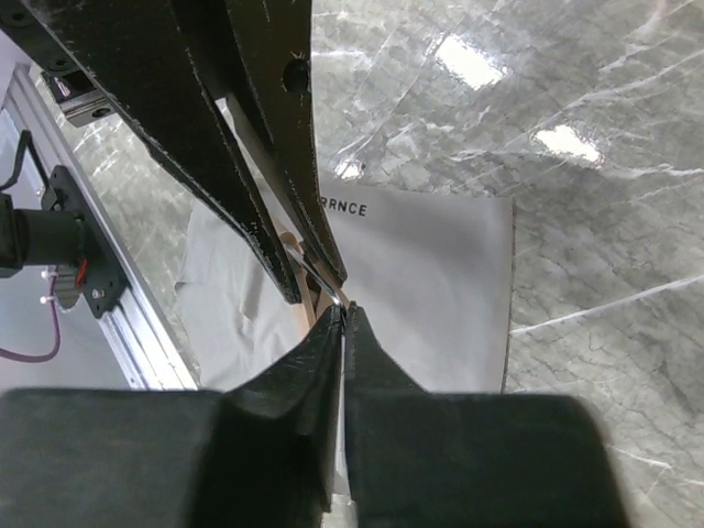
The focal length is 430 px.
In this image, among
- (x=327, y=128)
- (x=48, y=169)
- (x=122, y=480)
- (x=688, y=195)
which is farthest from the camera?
(x=48, y=169)

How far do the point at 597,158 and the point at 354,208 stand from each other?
154 mm

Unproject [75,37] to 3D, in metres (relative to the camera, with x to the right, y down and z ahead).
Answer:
(-0.048, -0.038, 0.072)

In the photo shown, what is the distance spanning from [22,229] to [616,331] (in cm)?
53.4

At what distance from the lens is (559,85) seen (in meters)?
0.236

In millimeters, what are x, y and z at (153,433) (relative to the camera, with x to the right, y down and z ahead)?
(-15, 13, 32)

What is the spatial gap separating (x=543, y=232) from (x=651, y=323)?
70 mm

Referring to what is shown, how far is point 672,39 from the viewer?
0.209m

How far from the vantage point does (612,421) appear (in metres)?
0.226

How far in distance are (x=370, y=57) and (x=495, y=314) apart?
0.193m

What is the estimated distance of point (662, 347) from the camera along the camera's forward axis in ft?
0.702

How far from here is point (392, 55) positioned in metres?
0.290

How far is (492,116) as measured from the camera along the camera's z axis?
10.09 inches

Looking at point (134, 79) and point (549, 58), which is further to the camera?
point (549, 58)

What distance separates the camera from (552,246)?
0.240 metres

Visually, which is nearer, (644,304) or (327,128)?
(644,304)

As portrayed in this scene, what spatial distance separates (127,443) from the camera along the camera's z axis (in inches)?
1.24

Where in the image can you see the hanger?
(300, 306)
